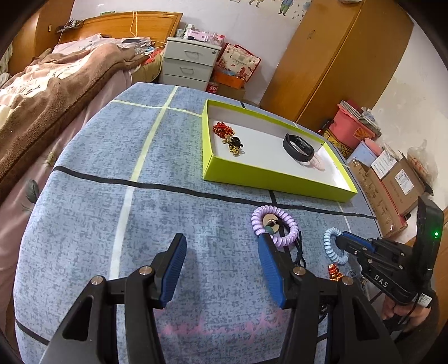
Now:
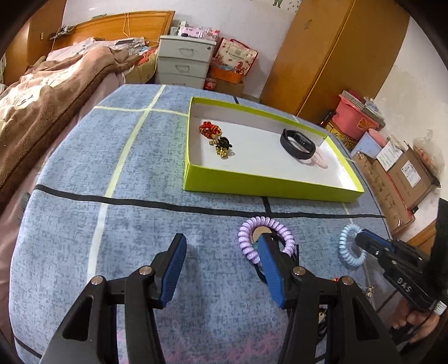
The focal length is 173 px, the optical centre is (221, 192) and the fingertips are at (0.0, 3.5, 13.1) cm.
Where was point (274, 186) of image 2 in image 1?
[279, 181]
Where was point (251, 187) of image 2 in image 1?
[260, 181]
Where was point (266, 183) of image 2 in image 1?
[273, 177]
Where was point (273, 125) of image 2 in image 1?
[277, 129]
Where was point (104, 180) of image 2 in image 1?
[128, 166]
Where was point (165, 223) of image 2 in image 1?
[188, 205]
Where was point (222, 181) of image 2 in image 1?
[237, 173]
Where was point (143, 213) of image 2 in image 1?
[169, 196]
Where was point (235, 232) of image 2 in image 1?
[248, 217]
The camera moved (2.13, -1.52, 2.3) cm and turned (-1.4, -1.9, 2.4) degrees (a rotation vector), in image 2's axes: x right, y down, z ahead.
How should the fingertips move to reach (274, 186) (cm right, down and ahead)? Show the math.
Same point in image 1: (279, 181)
Lens distortion: too large to triangulate
Depth by eye ≈ 16.6 cm
Right of the camera ≈ 5.3 cm
Down from the camera ≈ -0.6 cm
Offset = (right, down, depth) - fingertips = (5.3, -0.6, 16.6) - (0.0, 3.5, 13.1) = (5.3, -4.1, 3.5) cm
Is that point where the fingertips would close? no
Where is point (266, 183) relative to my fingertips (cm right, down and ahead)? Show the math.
Same point in image 1: (273, 177)
Lens distortion: too large to triangulate
Depth by eye ≈ 16.1 cm
Right of the camera = (x - centre x) * depth / focal length = (266 - 221) * 16.1 / 173 = 4.2 cm
Down from the camera = (y - centre y) * depth / focal length = (183 - 192) * 16.1 / 173 = -0.8 cm
Offset = (right, down, depth) - fingertips = (4.2, -0.8, 16.1) - (0.0, 3.5, 13.1) = (4.2, -4.3, 3.0) cm
Is that point where the fingertips would close? no
